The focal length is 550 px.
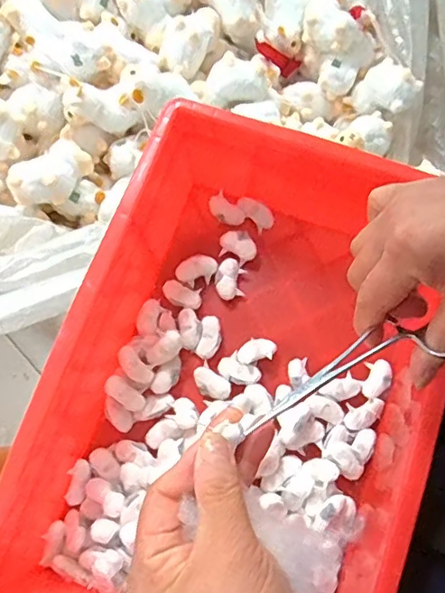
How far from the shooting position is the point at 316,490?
38.9cm

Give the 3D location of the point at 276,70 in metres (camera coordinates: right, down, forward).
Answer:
(0.092, -0.372, 0.931)

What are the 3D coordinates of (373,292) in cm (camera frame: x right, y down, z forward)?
(8.3, -0.2, 29.6)

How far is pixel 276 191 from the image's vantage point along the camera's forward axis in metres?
0.465

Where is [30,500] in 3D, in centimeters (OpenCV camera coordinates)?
(-13.4, 14.4, 38.6)

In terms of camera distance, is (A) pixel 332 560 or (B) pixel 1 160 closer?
(A) pixel 332 560

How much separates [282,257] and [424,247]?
0.664ft

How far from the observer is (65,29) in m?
0.880

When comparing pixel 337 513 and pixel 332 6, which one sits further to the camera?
pixel 332 6

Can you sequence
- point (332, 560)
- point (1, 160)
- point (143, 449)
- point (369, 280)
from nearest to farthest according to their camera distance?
point (369, 280), point (332, 560), point (143, 449), point (1, 160)

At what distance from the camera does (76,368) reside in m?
0.420

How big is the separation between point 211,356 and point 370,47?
0.707 meters

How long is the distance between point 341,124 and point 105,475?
72.2 cm

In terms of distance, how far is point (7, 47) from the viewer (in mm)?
884

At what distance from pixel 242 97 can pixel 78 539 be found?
0.707 meters

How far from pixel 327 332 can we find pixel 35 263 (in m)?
0.389

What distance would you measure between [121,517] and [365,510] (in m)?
0.180

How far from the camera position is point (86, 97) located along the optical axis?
0.828 m

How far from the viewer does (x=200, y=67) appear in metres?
0.941

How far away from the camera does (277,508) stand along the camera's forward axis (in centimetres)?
38.1

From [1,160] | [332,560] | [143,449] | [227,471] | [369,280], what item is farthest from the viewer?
[1,160]

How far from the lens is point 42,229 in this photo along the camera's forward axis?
79.2cm
